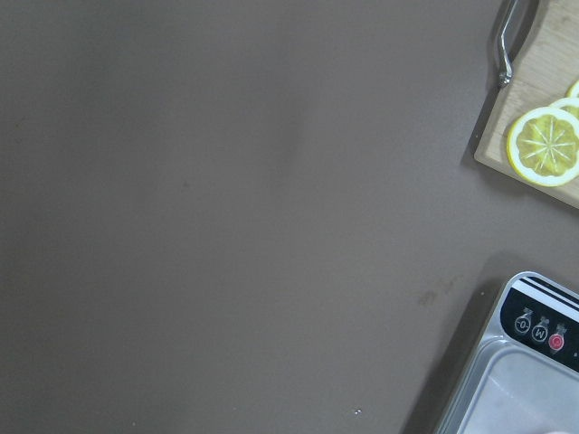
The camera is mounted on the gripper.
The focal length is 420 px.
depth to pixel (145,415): 0.298 m
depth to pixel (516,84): 0.315 m
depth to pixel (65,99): 0.301 m
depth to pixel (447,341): 0.321 m
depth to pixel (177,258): 0.304 m
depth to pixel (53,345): 0.294 m
